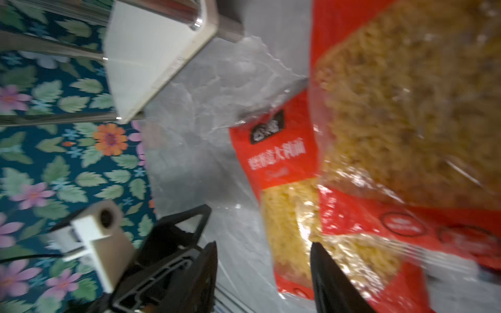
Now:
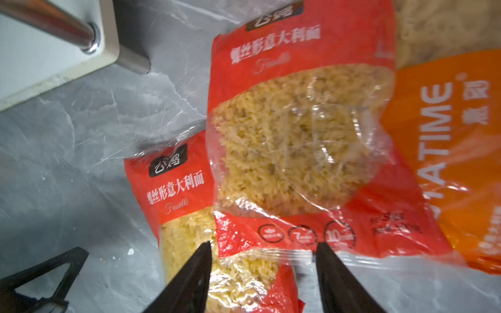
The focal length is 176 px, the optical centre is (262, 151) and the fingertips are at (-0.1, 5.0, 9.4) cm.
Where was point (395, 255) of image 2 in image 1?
out of view
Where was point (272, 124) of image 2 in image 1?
[416, 66]
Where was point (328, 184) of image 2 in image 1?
out of view
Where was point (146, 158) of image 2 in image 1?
[246, 126]
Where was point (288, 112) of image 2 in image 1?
[454, 39]
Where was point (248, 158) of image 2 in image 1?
[367, 122]
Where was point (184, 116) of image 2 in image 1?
[278, 79]
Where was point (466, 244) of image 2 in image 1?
out of view
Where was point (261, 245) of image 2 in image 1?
[379, 233]
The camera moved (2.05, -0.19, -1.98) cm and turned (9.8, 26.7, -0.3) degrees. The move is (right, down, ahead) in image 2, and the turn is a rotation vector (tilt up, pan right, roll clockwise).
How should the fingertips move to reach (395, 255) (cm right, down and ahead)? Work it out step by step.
In image 1: out of view, so can't triangulate
Depth ≈ 12.3 cm
Right of the camera ≈ 9.3 cm
Down from the camera ≈ 6.9 cm
Offset = (right, down, depth) - fingertips = (9.3, 6.9, 12.3) - (-0.1, 5.0, 9.4) = (9.4, 1.9, 2.9) cm
Would closing now pinch that exact spot? no
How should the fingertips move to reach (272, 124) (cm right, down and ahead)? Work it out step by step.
In image 1: (416, 66)
Lens distortion: small
Without the rotation = (416, 66) rotated by (-9.8, -26.7, 0.3) degrees = (303, 115)
Parallax in x = 303 - 272 = 31 px
Pixels from centre = 303 - 262 = 41 px
Depth = (focal length × move right - pixels from centre × move ahead) / parallax = (176 × 2.05 - 41 × (-1.98)) / 31 = (360.8 - (-81.18)) / 31 = 441.98 / 31 = 14.3 cm
Right of the camera = (x - centre x) × depth / focal length = (272 - 262) × 14.3 / 176 = 0.8 cm
Down from the camera = (y - centre y) × depth / focal length = (124 - 151) × 14.3 / 176 = -2.2 cm
Offset = (right, down, depth) - fingertips = (0.8, -2.2, 14.3) - (-0.1, 5.0, 9.4) = (0.9, -7.2, 4.9) cm
Would closing now pinch that exact spot? no
